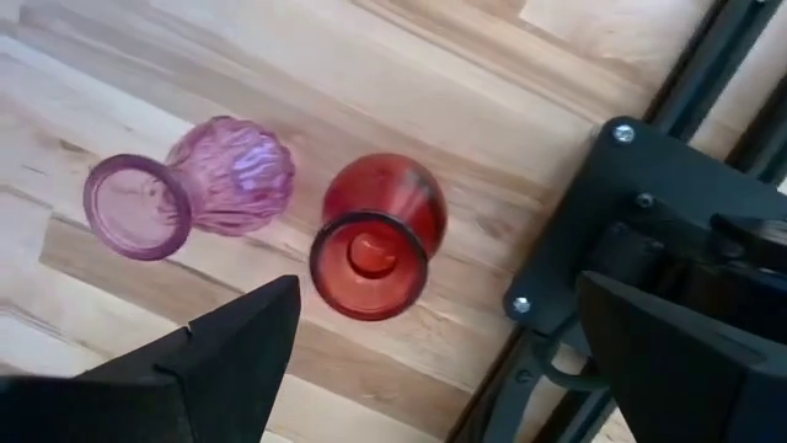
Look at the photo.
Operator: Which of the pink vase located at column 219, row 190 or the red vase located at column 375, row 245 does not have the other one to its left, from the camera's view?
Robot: the pink vase
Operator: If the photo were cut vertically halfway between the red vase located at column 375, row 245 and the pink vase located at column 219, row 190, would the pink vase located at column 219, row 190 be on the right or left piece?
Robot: left
